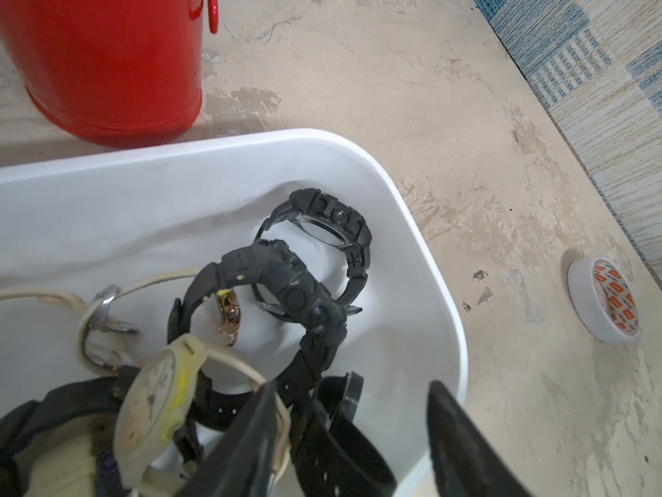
To touch the storage box seen at (130, 192), the robot must shift its gripper 0.096 m to the left, 0.044 m up and 0.056 m forward.
The arm's lateral step to align the jaws with the cream watch seen at (154, 399) is 0.062 m to the left.
